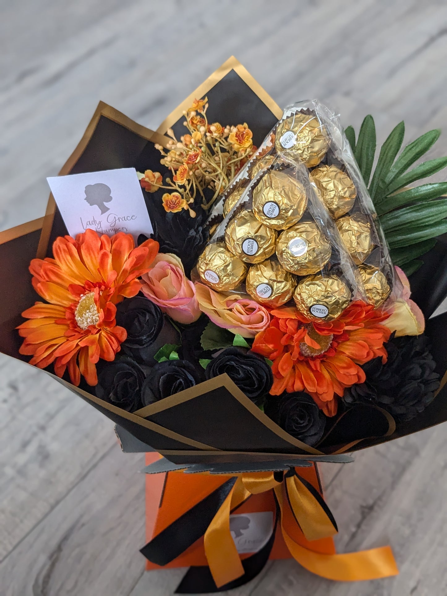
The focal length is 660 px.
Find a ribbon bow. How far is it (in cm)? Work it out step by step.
Position in the image: (293, 529)
Opposite edges: (155, 536), (390, 548)
Apparent size = sqrt((390 - 155)^2 + (548 - 536)^2) = 235 px
Actual size: about 17.9 cm
Distance = focal length * actual size / apparent size = 660 * 17.9 / 235 = 50.3 cm
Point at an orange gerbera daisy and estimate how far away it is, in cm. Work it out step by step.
Position in the image: (83, 301)
Opposite edges: (45, 367), (120, 232)
Apparent size = sqrt((120 - 45)^2 + (367 - 232)^2) = 154 px
Actual size: about 9.4 cm
Distance = focal length * actual size / apparent size = 660 * 9.4 / 154 = 40.3 cm
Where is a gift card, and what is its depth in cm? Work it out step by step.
Position in the image: (102, 202)
Opposite edges: (51, 191), (146, 212)
Apparent size = sqrt((146 - 51)^2 + (212 - 191)^2) = 97 px
Actual size: about 6.1 cm
Distance = focal length * actual size / apparent size = 660 * 6.1 / 97 = 41.5 cm
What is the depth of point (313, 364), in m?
0.387
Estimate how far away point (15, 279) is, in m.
0.410
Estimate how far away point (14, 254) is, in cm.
41.1
